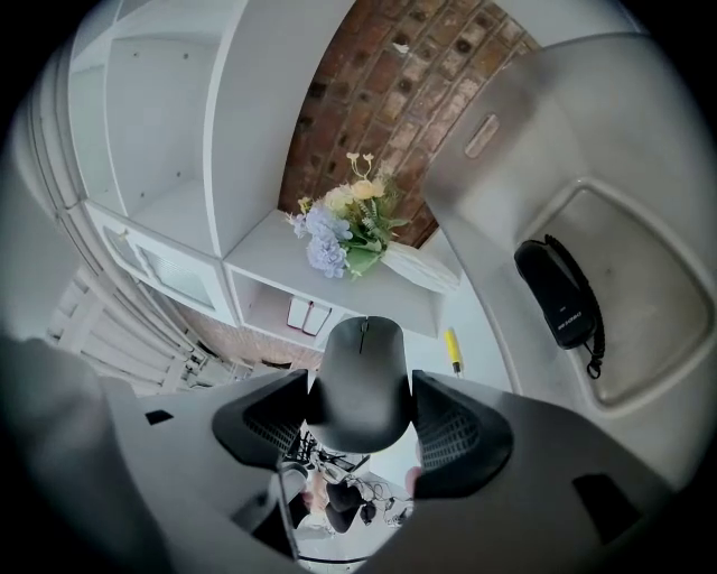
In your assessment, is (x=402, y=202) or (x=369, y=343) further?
(x=402, y=202)

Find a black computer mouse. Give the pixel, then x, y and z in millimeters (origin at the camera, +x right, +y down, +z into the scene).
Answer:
(361,375), at (1, 44, 81)

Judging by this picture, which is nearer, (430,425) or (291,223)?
(430,425)

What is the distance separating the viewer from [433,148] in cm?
32.6

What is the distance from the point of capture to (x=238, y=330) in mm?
1380

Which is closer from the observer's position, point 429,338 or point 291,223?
point 291,223

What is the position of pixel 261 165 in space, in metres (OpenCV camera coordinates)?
(-0.184, -0.233, 0.250)

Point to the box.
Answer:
(537,136)

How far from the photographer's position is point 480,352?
27.6 centimetres

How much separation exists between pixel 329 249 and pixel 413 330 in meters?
0.267

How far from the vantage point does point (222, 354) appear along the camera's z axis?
254.6 cm

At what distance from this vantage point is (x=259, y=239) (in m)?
0.330

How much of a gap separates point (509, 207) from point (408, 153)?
0.269 metres

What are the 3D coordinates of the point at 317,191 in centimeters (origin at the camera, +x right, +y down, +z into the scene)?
(-12.2, -28.6, 44.4)

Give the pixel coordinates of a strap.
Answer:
(585,287)

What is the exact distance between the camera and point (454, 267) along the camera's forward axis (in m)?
0.422

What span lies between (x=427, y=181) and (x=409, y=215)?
0.264 meters

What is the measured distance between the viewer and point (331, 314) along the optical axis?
1.353ft

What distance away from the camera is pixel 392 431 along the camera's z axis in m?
0.065

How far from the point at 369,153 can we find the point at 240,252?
0.379m
